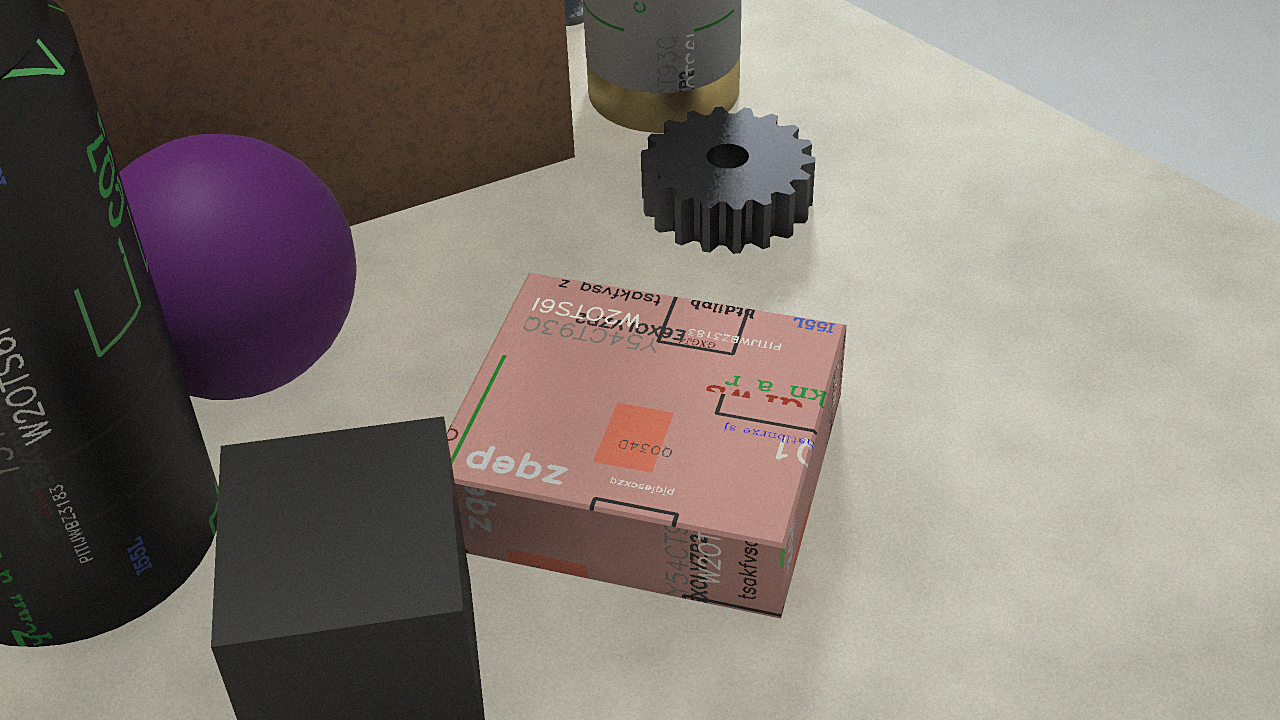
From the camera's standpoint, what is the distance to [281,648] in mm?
289

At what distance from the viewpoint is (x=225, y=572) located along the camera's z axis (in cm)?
29.8

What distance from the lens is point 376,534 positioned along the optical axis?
0.304 meters

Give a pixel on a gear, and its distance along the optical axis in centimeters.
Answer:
(727, 179), 44.8 centimeters

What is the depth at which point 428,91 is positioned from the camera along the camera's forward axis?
446 mm

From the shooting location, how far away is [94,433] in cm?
31.6

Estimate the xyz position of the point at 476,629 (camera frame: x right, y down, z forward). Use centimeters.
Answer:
(-3.7, 6.1, 35.4)

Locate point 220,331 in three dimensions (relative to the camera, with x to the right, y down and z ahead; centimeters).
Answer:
(-9.9, -0.7, 36.9)

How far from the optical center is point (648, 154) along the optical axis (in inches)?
18.03

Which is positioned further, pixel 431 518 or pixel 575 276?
pixel 575 276

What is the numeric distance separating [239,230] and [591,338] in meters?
0.088

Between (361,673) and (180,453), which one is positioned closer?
(361,673)

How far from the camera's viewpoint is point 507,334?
1.270 feet

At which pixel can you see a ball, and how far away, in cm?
(241,260), 36.6 cm

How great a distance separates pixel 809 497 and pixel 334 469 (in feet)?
0.379

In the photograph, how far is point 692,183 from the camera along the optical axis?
447 millimetres

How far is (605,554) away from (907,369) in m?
0.106

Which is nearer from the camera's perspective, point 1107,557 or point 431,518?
point 431,518

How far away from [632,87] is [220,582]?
240 millimetres
